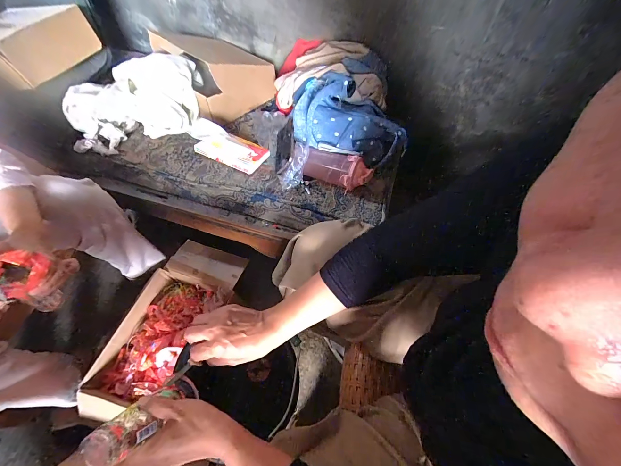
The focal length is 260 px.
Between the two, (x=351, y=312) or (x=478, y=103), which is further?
(x=478, y=103)

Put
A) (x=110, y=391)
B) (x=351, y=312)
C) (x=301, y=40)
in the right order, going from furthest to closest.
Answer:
(x=301, y=40)
(x=110, y=391)
(x=351, y=312)

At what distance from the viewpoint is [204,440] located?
0.31m

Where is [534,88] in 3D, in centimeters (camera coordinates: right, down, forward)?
(62.4, -40.1, 72.7)

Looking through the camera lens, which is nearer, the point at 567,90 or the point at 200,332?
the point at 200,332

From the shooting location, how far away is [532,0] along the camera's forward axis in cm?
59.1

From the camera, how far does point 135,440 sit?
0.29 m

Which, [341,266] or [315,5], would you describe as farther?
[315,5]

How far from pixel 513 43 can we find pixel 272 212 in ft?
2.44

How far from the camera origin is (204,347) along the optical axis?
347mm

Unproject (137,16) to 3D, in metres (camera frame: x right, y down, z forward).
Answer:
(-0.573, -0.717, 0.867)

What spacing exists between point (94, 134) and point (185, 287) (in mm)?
481

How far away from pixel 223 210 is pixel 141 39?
77.4 centimetres

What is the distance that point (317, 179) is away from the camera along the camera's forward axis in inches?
27.18

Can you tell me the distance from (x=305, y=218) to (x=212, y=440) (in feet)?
1.49

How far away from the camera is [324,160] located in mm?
660

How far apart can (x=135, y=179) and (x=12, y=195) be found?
26.9 centimetres

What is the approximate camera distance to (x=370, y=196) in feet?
2.25

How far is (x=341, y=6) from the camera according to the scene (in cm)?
66.0

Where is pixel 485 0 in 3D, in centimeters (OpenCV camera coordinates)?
(42.2, -56.0, 62.9)

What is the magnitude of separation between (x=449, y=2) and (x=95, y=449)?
1096 millimetres

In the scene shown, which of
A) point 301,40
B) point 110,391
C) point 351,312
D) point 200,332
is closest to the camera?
point 200,332

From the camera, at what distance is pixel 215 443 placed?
30.9 cm
